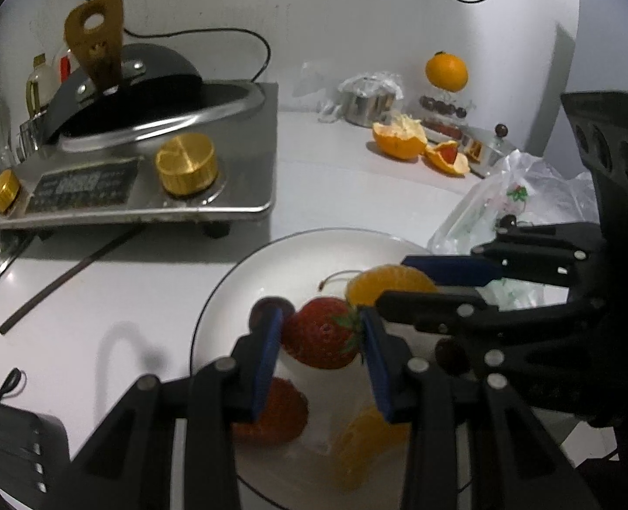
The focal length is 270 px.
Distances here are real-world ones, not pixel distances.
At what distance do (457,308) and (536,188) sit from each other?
29.7 cm

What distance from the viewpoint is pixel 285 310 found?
14.2cm

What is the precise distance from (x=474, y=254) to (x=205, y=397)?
0.14 m

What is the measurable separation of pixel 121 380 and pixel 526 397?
20.0cm

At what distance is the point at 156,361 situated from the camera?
0.14 metres

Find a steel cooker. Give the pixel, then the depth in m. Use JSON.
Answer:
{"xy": [146, 170], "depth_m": 0.160}

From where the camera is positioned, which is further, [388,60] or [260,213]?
[388,60]

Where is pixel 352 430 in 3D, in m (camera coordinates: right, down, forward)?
(0.017, 0.080, 0.102)

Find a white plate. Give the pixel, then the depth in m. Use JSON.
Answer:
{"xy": [225, 289], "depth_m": 0.145}

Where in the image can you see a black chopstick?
(67, 276)

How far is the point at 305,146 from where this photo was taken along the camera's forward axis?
392mm

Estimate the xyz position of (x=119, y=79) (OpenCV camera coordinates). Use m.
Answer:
(-0.232, -0.203, 0.200)

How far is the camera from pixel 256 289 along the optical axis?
16.1 cm

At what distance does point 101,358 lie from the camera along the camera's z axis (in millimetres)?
126

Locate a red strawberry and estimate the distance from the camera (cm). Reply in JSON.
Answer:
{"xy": [316, 337], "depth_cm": 9.9}

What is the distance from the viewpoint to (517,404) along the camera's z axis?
50 mm

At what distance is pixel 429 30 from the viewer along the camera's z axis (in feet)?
1.44

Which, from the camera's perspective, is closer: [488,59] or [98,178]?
[98,178]

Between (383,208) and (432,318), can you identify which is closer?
(432,318)

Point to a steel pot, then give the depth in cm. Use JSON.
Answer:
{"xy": [367, 101], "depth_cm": 46.8}

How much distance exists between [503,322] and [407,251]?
113mm

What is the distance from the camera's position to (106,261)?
184mm
